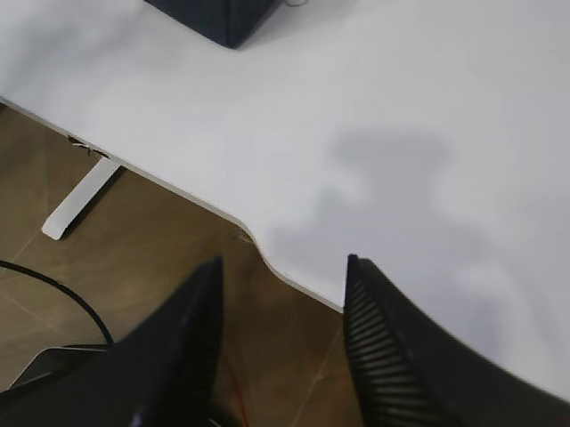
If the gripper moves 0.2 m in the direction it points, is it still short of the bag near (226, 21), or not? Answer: yep
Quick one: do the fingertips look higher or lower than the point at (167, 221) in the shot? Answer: lower
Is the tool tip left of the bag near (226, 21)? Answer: nope
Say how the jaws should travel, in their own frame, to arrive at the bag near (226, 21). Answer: left by 0.048 m, then up by 0.052 m, then forward by 0.367 m
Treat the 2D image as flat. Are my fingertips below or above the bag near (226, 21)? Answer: below
